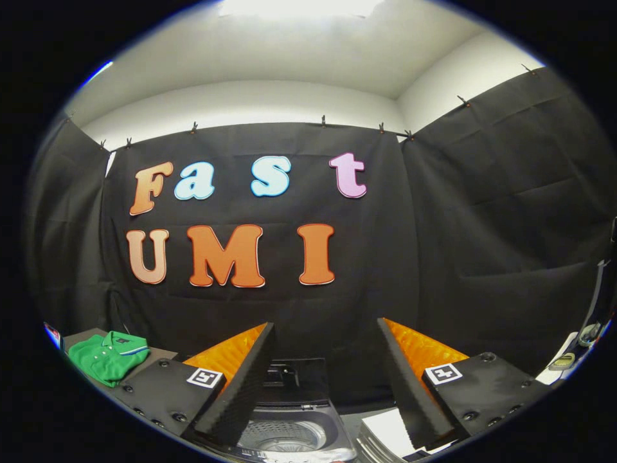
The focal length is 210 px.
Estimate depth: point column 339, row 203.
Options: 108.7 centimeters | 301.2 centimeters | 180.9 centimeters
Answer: 108.7 centimeters
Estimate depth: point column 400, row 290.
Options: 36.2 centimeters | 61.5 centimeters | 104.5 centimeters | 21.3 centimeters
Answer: 104.5 centimeters
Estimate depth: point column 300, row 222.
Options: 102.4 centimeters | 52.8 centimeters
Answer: 102.4 centimeters
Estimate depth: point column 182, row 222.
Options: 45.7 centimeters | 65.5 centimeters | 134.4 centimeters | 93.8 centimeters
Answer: 93.8 centimeters
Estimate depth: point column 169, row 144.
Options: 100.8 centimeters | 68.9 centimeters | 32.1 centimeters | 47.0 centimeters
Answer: 100.8 centimeters
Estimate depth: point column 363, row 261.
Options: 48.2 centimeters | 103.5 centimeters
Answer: 103.5 centimeters
